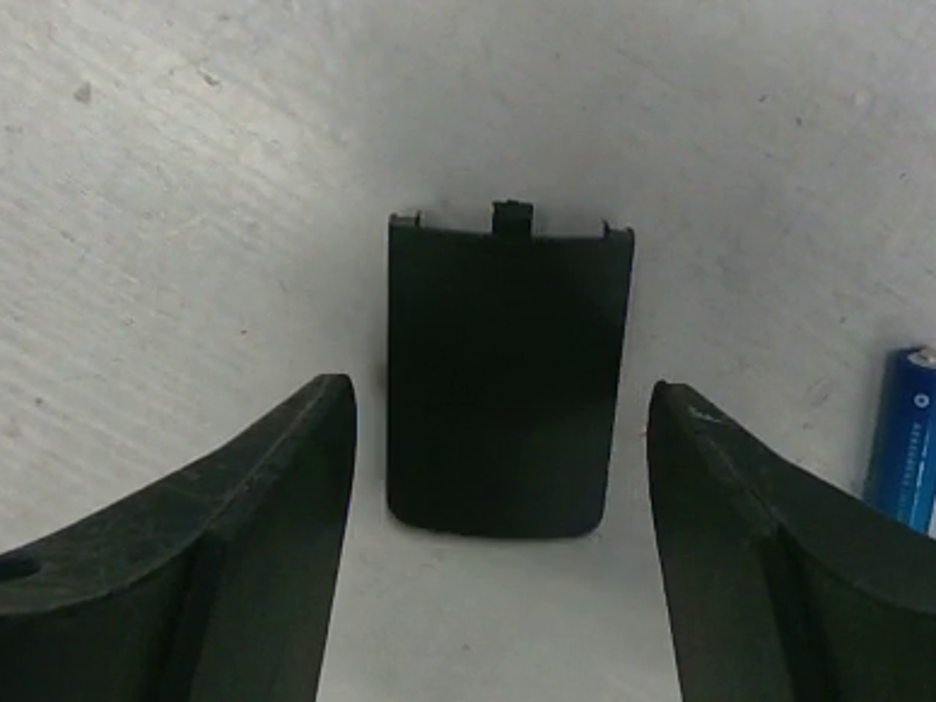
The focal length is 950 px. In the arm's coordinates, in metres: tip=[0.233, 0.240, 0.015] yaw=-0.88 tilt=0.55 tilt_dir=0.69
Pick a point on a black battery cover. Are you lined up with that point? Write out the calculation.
Black battery cover: at (505, 360)
Where the gripper would land: (497, 403)
Gap right in the image ≈ 0.001 m
Gap up in the image ≈ 0.012 m
Image right, in the arm's axes = (cos(yaw), sin(yaw)) = (cos(-0.88), sin(-0.88)) = (0.637, -0.771)
Image up, in the arm's axes = (-sin(yaw), cos(yaw)) = (0.771, 0.637)
Move = gap right × image right + gap up × image up = 0.001 × (0.637, -0.771) + 0.012 × (0.771, 0.637) = (0.010, 0.007) m
New position = tip + move = (0.233, 0.240) + (0.010, 0.007) = (0.243, 0.247) m
Length of the move = √(0.010² + 0.007²) = 0.012 m
Lined up (within 0.02 m)? 0.012 < 0.02, so yes
